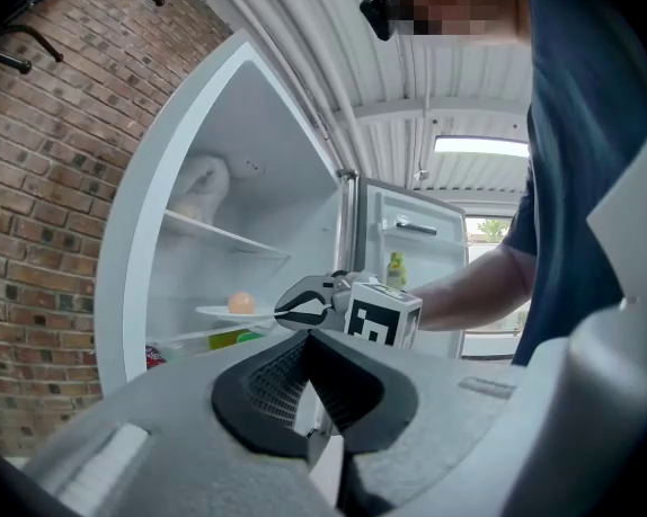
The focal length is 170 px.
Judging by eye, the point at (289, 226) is 21.6 inches from the camera.
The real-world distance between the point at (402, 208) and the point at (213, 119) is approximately 21.9 inches.
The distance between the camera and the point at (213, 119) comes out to 9.2 inches.
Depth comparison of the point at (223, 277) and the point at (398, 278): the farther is the point at (223, 277).
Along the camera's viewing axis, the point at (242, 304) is 9.4 inches out.
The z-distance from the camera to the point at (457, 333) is 19.2 inches.
